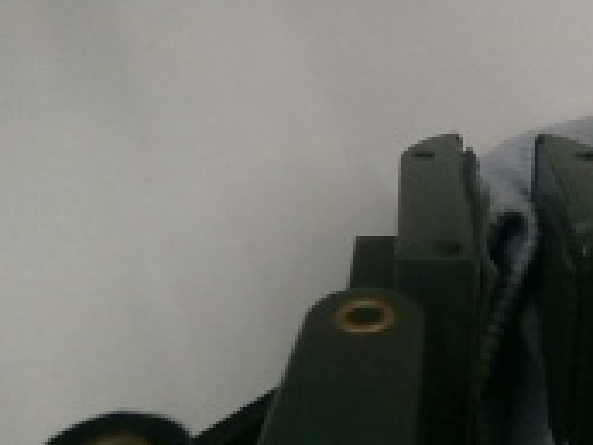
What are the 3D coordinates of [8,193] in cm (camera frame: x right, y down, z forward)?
(-4.2, -0.5, 12.2)

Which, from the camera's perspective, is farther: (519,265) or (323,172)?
(323,172)

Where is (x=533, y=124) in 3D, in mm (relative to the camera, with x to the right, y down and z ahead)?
(41, -17, 124)

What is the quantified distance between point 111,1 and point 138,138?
0.030m

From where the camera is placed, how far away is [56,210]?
121 mm

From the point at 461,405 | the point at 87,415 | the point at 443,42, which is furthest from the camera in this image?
the point at 443,42

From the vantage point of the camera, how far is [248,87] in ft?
0.425

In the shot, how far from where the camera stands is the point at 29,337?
112 mm

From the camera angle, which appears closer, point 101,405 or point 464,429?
point 464,429

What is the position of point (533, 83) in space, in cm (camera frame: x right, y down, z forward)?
(4.3, -2.5, 12.8)

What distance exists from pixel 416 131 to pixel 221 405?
0.174 ft

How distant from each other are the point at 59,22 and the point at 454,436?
0.101 metres

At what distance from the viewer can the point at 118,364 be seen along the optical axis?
0.110 metres

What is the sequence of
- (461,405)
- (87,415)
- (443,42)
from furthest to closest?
(443,42), (87,415), (461,405)

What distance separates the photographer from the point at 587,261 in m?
0.070

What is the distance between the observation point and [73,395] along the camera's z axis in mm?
109

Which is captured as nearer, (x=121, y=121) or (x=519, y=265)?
(x=519, y=265)

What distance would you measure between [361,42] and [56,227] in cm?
5.9

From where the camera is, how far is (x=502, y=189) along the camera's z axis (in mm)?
95

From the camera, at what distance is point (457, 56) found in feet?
0.430

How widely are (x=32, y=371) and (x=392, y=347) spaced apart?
6.3cm

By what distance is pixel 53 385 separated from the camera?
4.31 inches

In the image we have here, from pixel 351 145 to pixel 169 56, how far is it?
0.036 metres
